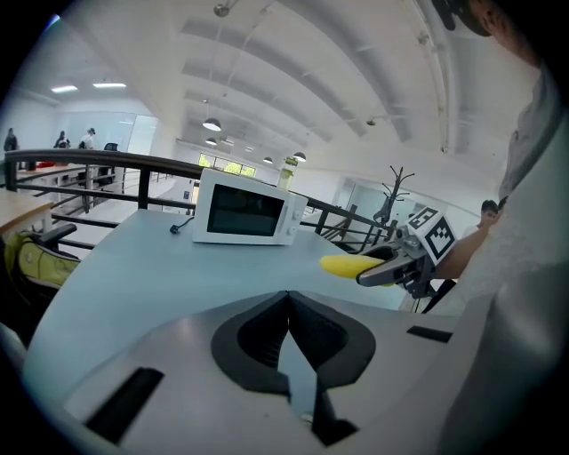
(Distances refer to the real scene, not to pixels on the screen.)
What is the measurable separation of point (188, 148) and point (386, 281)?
797.8 cm

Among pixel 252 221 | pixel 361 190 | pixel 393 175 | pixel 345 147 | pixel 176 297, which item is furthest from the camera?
pixel 361 190

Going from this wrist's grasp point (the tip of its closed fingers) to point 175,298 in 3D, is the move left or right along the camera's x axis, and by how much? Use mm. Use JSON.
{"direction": "left", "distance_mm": 239}

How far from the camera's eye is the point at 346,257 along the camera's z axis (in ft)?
0.784

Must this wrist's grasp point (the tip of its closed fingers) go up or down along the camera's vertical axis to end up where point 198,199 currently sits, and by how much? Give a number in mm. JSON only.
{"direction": "up", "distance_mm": 136}

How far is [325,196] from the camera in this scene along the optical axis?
16.732ft

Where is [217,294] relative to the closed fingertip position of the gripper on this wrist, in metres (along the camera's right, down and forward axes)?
(-0.166, 0.104, 0.160)

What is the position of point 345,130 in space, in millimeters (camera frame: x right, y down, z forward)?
(2023, -3289, 3799)

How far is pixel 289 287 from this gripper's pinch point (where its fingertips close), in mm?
293

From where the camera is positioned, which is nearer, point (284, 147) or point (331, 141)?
point (331, 141)

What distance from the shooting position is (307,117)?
3.920m

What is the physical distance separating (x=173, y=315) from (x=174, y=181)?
7764 mm

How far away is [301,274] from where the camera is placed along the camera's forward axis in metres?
0.461

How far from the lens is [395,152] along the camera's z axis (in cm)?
309.1

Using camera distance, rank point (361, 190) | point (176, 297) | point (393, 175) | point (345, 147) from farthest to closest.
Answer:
point (361, 190), point (345, 147), point (393, 175), point (176, 297)

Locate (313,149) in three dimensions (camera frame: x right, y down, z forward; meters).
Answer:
(1.219, -3.432, 5.482)

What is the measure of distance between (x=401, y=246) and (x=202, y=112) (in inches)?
278.55

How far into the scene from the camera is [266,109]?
3.773 meters

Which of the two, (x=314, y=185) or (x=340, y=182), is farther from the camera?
(x=314, y=185)

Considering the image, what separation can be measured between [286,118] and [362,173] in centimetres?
330.9

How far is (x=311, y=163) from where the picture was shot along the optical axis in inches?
218.28

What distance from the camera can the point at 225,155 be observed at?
5798 millimetres

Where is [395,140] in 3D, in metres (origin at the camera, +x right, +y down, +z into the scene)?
(3.264, -2.563, 2.956)

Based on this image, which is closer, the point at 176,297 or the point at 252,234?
the point at 176,297

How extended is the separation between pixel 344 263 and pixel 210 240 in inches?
17.05

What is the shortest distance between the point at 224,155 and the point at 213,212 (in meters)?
6.974

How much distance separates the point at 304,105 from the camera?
10.716 feet
